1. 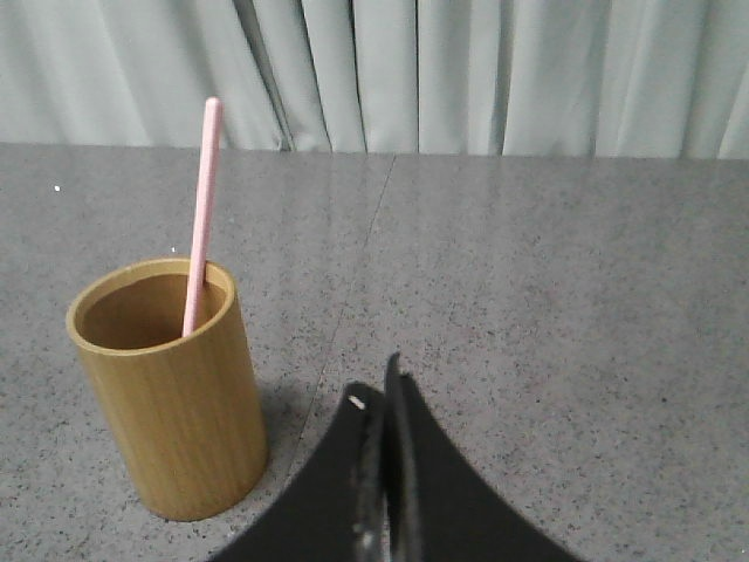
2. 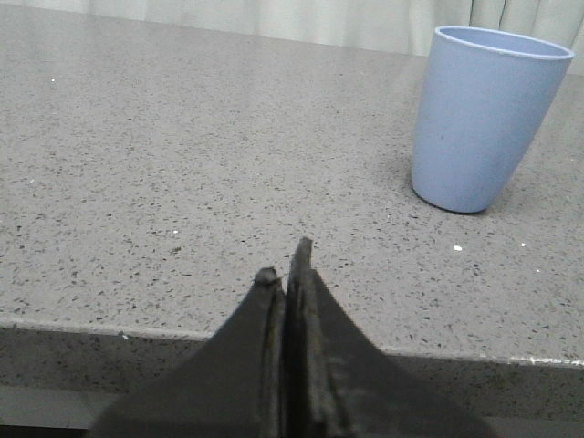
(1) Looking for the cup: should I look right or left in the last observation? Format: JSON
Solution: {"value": "right"}
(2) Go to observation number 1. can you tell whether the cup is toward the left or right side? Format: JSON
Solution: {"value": "left"}
